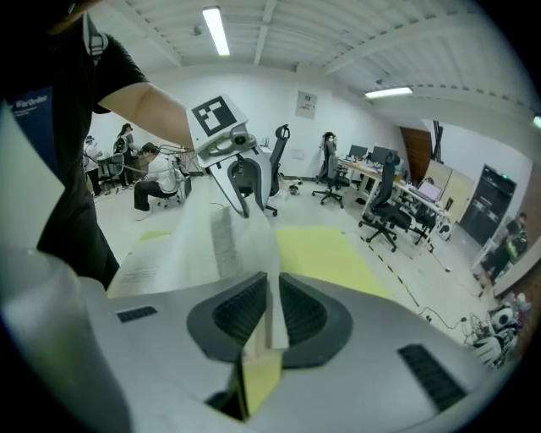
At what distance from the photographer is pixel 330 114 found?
2643 millimetres

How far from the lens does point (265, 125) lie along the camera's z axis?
8.702ft

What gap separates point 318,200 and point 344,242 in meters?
2.234

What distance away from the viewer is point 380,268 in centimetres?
110.4

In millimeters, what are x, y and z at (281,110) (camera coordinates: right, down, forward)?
(214, -2350, 2500)

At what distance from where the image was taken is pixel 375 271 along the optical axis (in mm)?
1082

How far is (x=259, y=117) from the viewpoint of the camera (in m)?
2.554

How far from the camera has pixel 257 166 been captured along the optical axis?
0.699 feet

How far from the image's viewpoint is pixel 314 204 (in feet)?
7.475

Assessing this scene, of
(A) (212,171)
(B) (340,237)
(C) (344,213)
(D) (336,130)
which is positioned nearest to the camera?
(A) (212,171)

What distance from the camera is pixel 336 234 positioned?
380 millimetres

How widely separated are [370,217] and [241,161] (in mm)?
2410

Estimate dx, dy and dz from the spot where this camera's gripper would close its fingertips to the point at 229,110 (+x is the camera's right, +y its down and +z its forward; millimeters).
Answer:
(-58, -207, 52)

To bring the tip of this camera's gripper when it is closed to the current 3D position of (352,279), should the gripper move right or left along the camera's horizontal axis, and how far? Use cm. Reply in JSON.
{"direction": "right", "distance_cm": 19.6}

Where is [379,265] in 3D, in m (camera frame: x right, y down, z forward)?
(1.237, 0.621, 1.145)

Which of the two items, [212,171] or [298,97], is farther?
[298,97]

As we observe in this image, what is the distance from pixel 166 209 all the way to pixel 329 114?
411.1cm

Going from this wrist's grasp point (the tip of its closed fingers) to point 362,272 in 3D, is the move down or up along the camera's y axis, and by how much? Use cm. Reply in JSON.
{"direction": "down", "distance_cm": 10.1}

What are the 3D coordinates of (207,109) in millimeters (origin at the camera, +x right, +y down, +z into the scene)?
(-94, -150, 145)

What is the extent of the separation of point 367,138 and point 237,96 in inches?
153.04

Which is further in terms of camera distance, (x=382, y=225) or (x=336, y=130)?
(x=336, y=130)

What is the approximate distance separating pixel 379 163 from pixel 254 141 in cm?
319.7

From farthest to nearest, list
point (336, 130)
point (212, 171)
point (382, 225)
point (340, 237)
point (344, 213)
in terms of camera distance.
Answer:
point (336, 130), point (344, 213), point (382, 225), point (340, 237), point (212, 171)

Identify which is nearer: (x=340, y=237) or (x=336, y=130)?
(x=340, y=237)

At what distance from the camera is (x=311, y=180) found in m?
3.530

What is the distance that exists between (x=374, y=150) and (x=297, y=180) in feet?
6.665

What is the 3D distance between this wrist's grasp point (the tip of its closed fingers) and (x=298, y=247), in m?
0.237
